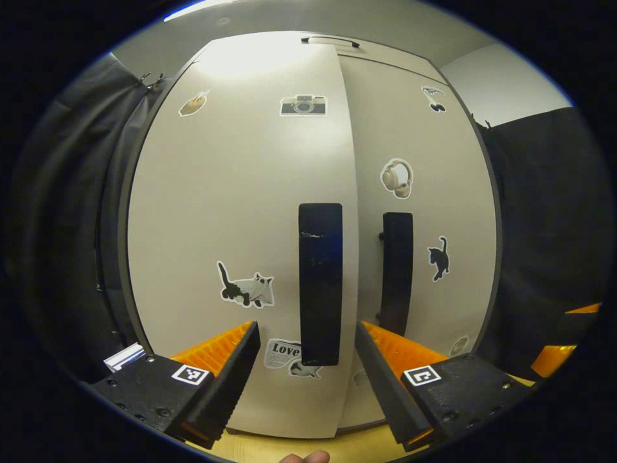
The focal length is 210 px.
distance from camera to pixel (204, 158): 159 millimetres
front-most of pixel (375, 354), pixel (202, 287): Pixel (375, 354)
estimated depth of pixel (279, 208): 152 millimetres
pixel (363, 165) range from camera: 209 millimetres
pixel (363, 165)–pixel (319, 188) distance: 88 millimetres
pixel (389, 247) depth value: 165 millimetres
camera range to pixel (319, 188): 154 millimetres
